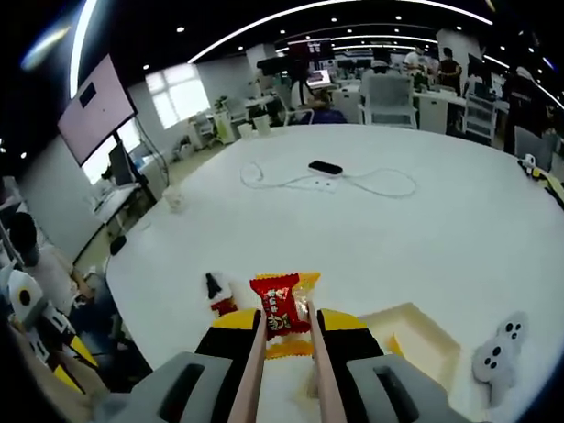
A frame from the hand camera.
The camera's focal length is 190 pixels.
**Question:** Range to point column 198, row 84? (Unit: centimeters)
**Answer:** The camera is 427.7 cm from point column 198, row 84.

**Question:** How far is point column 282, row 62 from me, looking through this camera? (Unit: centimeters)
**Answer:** Its depth is about 293.6 cm.

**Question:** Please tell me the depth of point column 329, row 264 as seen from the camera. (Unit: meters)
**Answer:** The camera is 0.328 m from point column 329, row 264.

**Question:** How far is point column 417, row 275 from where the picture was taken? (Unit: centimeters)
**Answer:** That's 25.4 cm.

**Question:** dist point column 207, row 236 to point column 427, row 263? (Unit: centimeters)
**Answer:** Roughly 50.1 cm.

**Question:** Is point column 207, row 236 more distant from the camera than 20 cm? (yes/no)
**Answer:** Yes.

